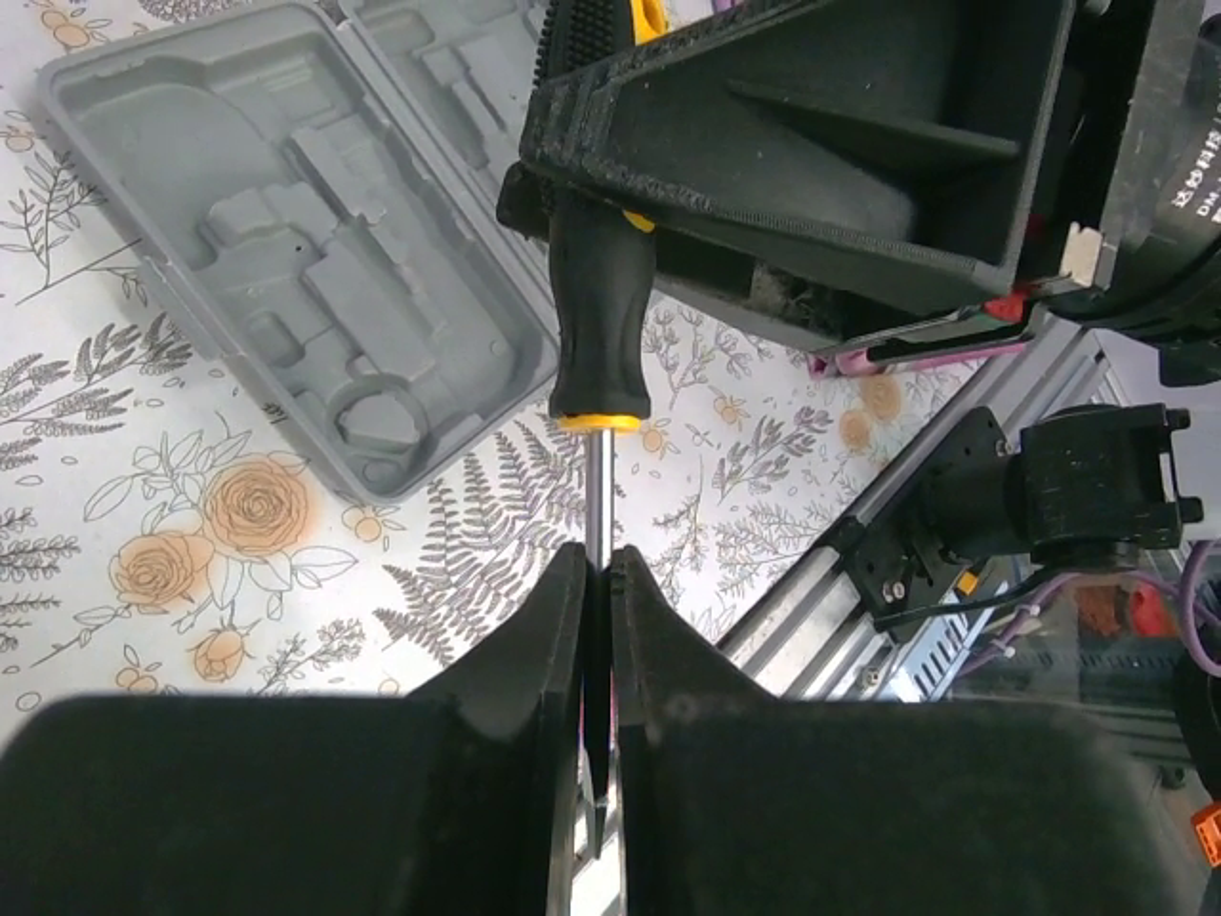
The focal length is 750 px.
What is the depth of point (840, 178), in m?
0.123
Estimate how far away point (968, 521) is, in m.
0.455
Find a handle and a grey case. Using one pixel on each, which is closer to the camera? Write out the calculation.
Handle: pixel (603, 262), depth ≈ 12.6 cm
Grey case: pixel (302, 166), depth ≈ 32.3 cm
Depths: 12.6 < 32.3
Answer: handle
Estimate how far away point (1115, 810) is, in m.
0.031
